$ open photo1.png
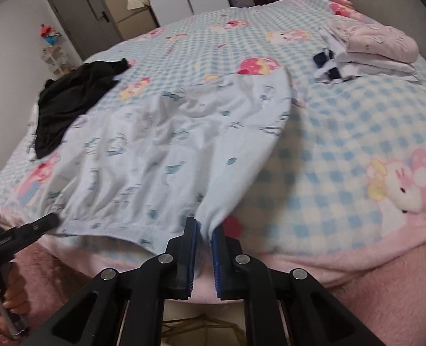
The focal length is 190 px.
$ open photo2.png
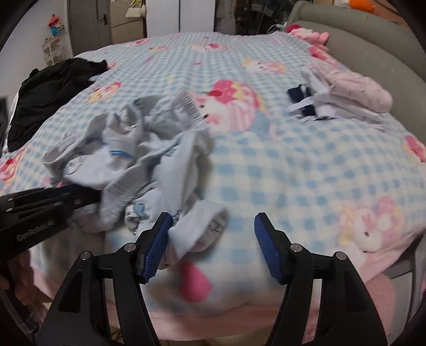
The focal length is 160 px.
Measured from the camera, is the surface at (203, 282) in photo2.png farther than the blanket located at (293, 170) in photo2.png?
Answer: no
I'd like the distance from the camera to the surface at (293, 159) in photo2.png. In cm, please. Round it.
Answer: about 19 centimetres
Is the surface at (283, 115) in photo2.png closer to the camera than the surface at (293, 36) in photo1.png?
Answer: yes
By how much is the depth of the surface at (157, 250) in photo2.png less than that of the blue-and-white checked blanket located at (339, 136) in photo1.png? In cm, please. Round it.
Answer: 12 centimetres
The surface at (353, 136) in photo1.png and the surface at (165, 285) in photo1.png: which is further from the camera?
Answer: the surface at (353, 136) in photo1.png
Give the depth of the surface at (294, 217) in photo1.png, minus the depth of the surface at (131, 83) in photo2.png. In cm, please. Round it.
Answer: -18 centimetres
